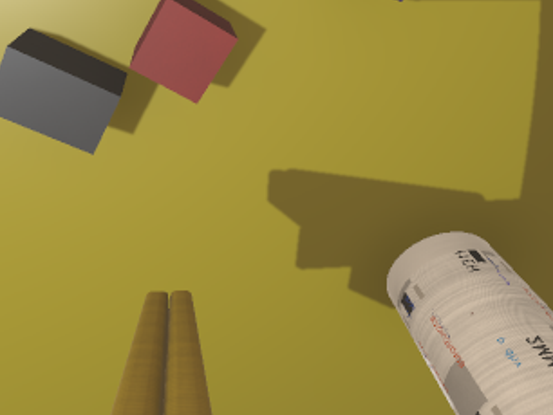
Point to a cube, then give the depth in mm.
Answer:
(183, 46), 154 mm

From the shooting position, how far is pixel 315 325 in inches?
11.93

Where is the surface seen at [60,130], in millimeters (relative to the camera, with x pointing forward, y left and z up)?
(163, 86, 30)

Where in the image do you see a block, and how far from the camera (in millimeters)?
[56, 91], 153 millimeters

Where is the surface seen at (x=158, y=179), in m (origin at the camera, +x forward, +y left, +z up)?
(0.218, 0.061, 0.014)

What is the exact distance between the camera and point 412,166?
0.803 ft

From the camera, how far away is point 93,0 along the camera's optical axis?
0.162 meters

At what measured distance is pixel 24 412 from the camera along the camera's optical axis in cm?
30.3

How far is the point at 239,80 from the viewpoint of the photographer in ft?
0.645

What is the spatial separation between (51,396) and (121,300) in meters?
0.101

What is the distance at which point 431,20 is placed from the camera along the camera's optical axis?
0.656ft

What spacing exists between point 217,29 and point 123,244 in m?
0.135

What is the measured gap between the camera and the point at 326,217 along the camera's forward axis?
0.832 ft

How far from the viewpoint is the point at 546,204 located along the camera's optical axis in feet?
0.911
